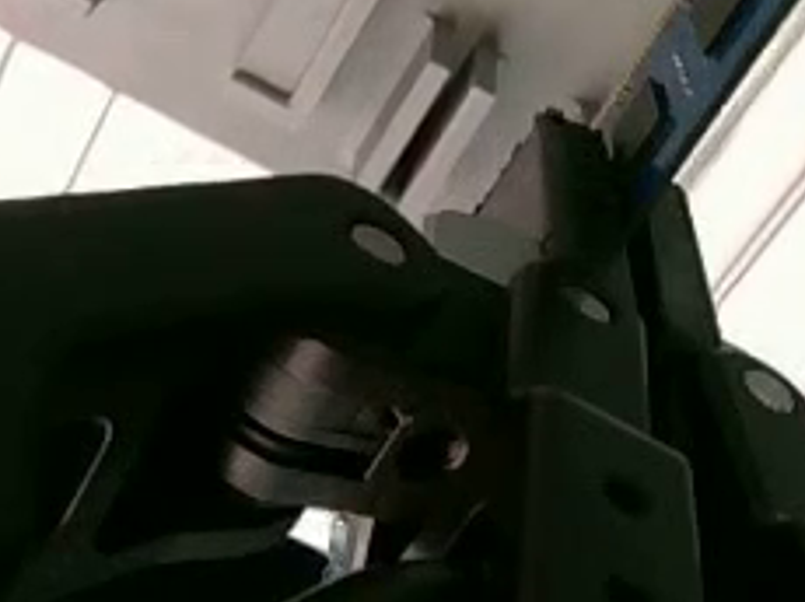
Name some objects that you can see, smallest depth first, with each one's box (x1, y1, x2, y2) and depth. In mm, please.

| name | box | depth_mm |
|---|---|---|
| gray rectangular plastic bracket | [396, 38, 500, 220] | 270 |
| gray rectangular plastic bracket | [354, 18, 469, 192] | 271 |

